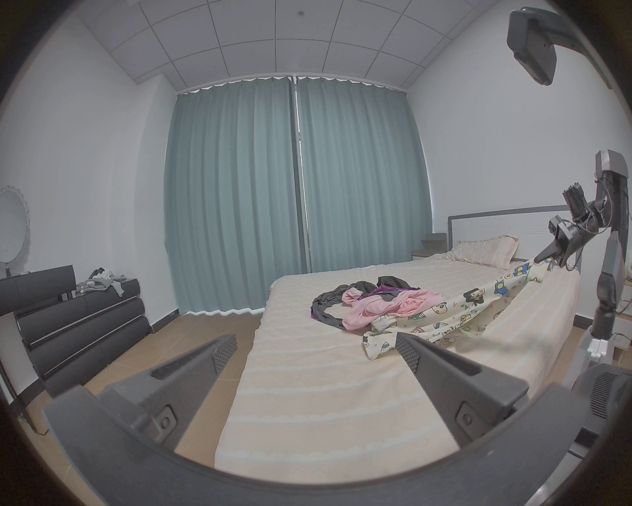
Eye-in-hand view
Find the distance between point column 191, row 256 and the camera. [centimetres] 162.4 cm.
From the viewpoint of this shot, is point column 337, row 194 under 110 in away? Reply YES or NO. YES.
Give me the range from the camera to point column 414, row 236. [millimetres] 2009 mm.
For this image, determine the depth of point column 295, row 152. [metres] 1.663 m.
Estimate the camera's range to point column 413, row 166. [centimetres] 189.3 cm.
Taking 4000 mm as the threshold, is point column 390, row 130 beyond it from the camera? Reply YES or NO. NO.
